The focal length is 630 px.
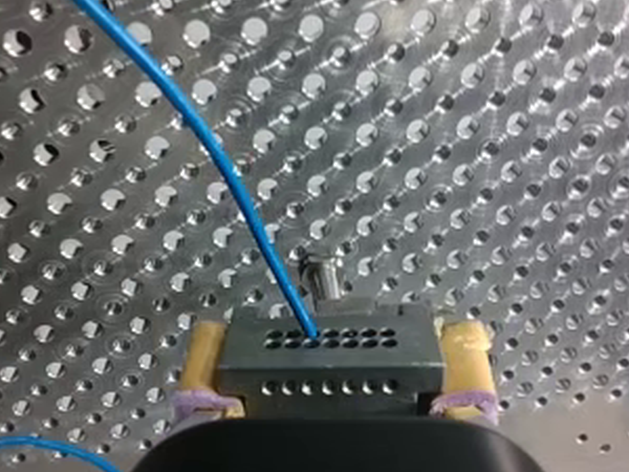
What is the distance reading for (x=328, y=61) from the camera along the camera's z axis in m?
0.23

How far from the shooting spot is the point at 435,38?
0.759 feet

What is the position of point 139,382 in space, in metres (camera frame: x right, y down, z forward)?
(-0.081, 0.068, 0.293)

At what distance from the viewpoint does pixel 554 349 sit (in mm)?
306

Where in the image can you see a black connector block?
(330, 370)

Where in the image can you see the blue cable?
(200, 131)

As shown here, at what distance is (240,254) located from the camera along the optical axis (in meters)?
0.27

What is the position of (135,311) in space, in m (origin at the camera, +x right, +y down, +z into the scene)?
(-0.077, 0.033, 0.275)

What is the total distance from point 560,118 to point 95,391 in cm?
23.5

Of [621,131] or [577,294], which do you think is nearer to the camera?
[621,131]

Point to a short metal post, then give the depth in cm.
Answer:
(319, 273), 26.4 cm

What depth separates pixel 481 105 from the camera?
0.804 feet

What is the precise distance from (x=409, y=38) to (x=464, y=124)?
42 mm

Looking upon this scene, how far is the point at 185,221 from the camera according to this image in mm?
257

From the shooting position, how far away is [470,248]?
10.81 inches

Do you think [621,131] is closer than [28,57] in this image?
No

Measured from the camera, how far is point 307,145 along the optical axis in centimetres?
24.6

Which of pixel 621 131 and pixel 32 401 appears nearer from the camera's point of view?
pixel 621 131

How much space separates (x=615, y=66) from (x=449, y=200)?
8.0 centimetres
